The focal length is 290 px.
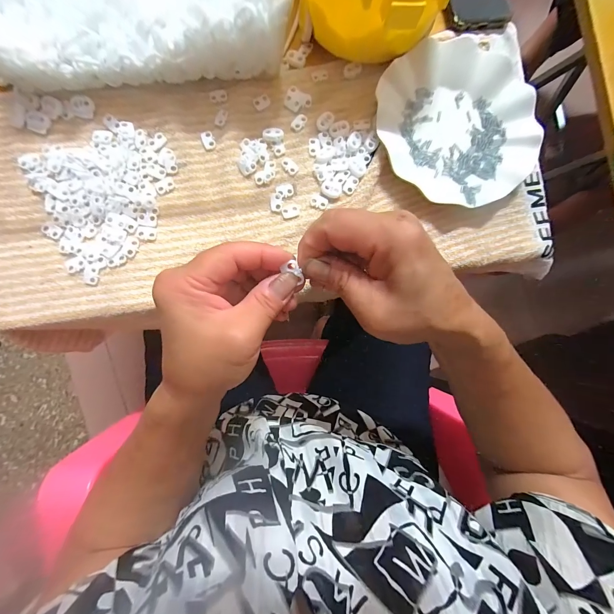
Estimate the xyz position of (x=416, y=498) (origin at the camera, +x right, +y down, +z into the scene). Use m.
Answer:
(0.074, 0.129, 0.195)

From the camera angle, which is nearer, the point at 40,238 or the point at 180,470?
the point at 180,470

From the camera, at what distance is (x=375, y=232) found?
0.497 ft

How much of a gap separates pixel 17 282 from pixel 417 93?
464 mm

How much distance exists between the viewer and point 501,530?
21.1cm

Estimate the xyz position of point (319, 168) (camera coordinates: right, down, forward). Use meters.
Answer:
(0.013, -0.150, 0.314)

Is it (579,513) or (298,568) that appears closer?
(298,568)

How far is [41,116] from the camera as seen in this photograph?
28.7 centimetres

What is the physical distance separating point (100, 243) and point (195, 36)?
206mm

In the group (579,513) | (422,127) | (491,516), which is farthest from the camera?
(422,127)

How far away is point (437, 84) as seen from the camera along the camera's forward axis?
33.4 centimetres

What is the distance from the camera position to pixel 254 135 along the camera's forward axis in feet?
1.012

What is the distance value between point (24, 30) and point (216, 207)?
213mm

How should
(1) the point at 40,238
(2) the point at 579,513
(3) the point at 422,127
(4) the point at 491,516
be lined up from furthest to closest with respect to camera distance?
(3) the point at 422,127
(1) the point at 40,238
(4) the point at 491,516
(2) the point at 579,513

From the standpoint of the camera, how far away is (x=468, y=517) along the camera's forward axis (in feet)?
0.617

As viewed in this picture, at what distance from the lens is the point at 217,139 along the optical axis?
1.003 ft

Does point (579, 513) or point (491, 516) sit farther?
point (491, 516)

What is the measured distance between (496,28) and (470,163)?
0.583ft

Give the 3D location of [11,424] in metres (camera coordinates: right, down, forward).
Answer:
(-0.735, 0.293, 0.721)

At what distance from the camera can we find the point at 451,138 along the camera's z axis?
1.099 ft

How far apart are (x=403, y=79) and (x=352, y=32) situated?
7.3 centimetres

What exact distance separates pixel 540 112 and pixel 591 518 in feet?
3.384

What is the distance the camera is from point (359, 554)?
0.174 m
